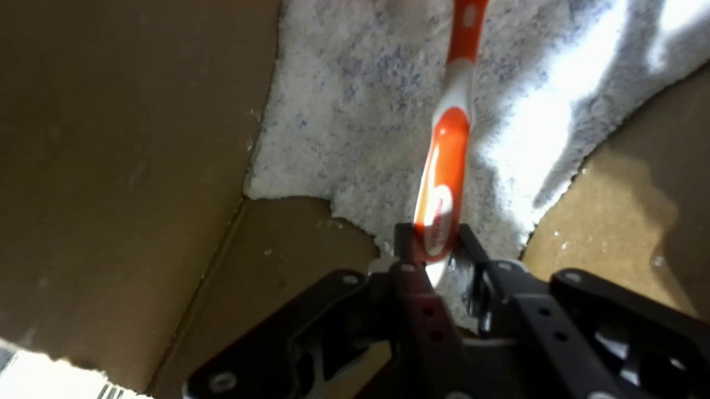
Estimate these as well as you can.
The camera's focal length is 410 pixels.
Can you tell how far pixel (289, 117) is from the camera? 0.218 m
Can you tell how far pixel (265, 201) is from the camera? 0.248 m
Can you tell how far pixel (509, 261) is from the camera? 0.134 m
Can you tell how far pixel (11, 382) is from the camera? 1.578 m
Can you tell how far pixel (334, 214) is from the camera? 0.254 m
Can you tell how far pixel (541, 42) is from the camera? 0.178 m
